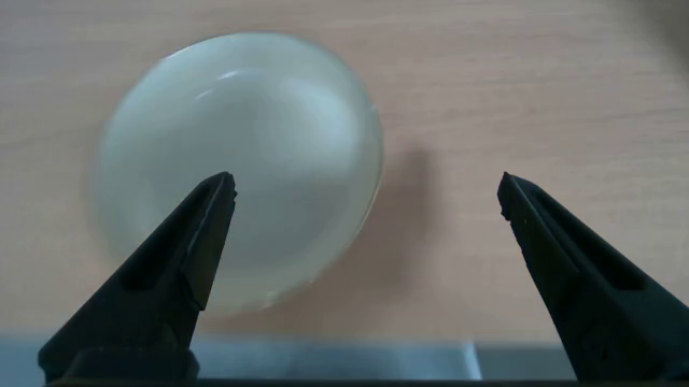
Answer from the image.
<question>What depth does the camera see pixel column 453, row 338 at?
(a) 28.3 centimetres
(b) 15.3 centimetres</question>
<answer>b</answer>
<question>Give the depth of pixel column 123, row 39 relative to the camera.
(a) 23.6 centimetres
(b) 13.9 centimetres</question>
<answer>a</answer>
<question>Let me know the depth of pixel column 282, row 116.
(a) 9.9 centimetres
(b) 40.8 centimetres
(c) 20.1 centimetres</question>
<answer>c</answer>
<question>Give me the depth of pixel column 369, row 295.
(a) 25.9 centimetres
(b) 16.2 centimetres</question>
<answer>b</answer>
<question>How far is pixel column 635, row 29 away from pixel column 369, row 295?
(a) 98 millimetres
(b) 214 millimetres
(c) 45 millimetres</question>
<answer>b</answer>
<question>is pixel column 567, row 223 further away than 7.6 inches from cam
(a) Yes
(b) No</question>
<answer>b</answer>
